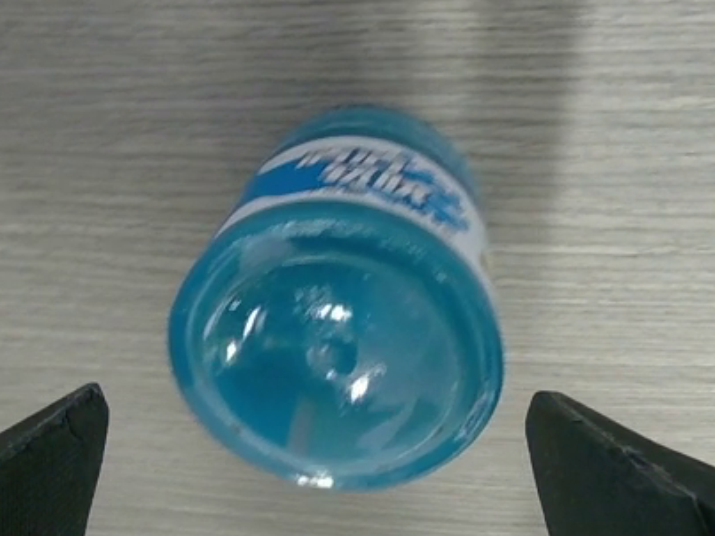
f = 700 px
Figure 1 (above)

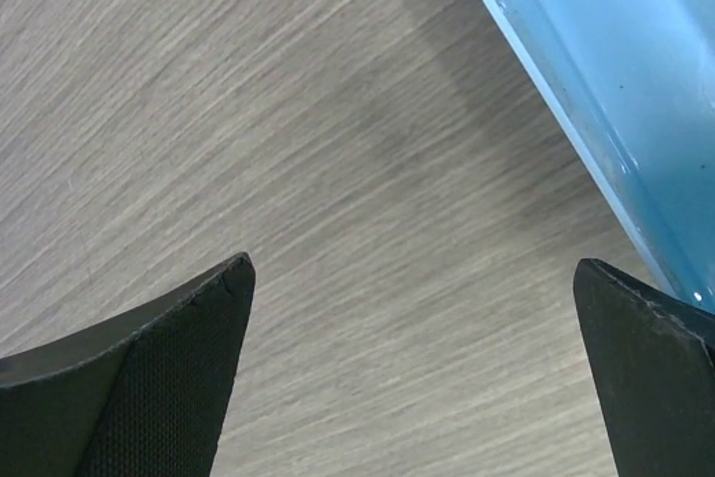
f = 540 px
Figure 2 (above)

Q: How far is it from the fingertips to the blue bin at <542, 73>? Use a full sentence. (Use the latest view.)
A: Measured from the fingertips, the blue bin at <542, 73> is 3 inches away.
